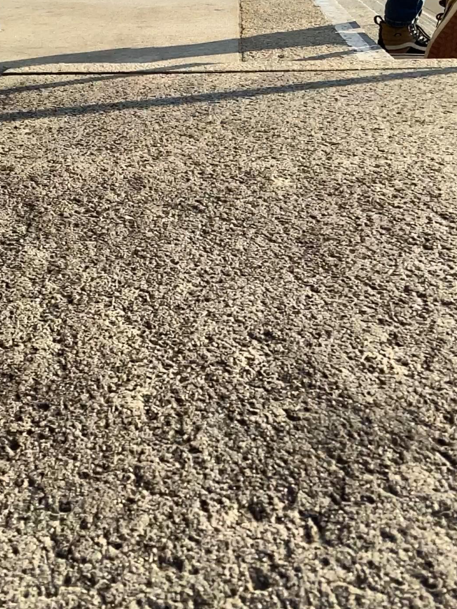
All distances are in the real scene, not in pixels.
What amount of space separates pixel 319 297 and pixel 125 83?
0.90 meters

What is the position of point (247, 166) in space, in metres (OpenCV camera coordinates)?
(0.02, -0.17, 0.84)

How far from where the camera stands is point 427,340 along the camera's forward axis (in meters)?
0.52

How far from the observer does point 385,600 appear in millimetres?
341

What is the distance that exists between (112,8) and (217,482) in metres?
2.41

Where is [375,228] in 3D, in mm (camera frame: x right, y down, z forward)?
(144, -74, 686)

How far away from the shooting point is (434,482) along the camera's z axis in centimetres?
40

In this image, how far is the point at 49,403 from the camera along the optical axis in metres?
0.47

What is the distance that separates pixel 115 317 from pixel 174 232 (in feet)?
0.51

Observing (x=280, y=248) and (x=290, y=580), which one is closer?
(x=290, y=580)

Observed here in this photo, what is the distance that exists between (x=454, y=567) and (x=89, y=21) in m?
2.21

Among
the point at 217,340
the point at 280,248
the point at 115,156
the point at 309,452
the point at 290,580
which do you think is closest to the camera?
the point at 290,580

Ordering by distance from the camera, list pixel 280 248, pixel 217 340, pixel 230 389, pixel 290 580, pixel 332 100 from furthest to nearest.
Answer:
pixel 332 100
pixel 280 248
pixel 217 340
pixel 230 389
pixel 290 580

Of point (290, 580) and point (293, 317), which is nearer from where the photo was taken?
point (290, 580)

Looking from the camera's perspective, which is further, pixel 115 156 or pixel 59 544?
pixel 115 156

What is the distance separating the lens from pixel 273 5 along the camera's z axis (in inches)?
100

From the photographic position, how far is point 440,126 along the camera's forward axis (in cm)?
99

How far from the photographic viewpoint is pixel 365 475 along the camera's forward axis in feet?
1.34

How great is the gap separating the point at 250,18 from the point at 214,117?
4.51 ft

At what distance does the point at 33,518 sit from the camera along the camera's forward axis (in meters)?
0.38

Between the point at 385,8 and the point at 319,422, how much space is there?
75.2 inches

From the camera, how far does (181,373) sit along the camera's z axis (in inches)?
19.4

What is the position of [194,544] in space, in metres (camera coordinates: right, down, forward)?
(-0.02, 0.13, 0.37)
